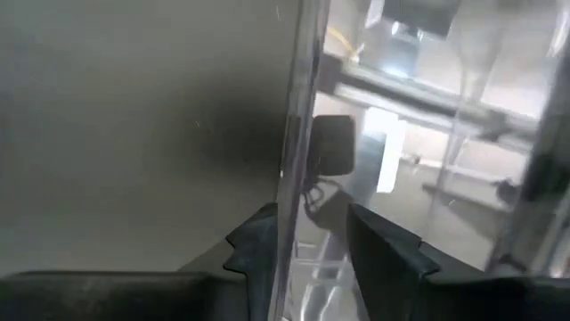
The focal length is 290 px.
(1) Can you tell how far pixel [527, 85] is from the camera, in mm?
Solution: 160 mm
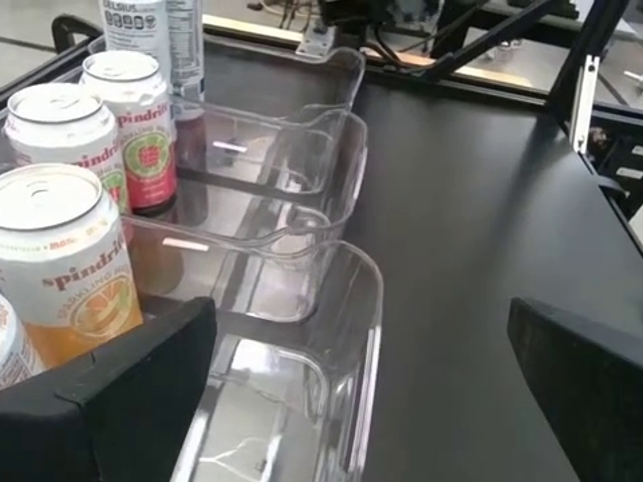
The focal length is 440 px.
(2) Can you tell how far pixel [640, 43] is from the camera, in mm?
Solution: 4289 mm
